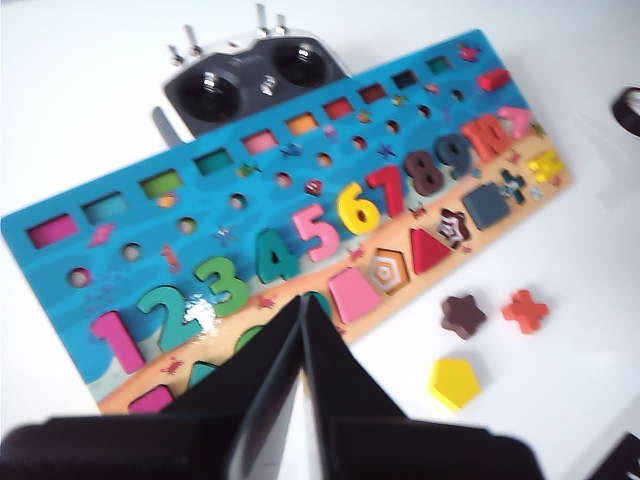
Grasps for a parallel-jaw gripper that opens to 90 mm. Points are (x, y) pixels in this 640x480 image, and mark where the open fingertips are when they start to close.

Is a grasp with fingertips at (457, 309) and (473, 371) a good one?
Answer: No

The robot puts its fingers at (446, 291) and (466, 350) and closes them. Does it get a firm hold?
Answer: Yes

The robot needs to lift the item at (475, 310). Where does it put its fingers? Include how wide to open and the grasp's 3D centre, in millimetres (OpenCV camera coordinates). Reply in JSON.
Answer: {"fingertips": [[430, 308], [490, 327]], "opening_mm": 50, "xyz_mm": [106, 60, 360]}

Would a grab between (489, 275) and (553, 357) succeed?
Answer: Yes

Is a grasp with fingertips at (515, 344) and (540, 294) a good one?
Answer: Yes

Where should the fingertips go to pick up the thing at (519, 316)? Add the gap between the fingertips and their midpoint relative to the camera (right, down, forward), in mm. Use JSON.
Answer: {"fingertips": [[497, 292], [547, 335]], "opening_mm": 50, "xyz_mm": [160, 59, 372]}

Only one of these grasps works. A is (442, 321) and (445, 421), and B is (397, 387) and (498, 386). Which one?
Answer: B

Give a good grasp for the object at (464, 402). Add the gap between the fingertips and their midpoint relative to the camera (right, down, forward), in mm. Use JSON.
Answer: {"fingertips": [[429, 348], [468, 423]], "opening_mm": 57, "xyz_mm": [88, 104, 331]}

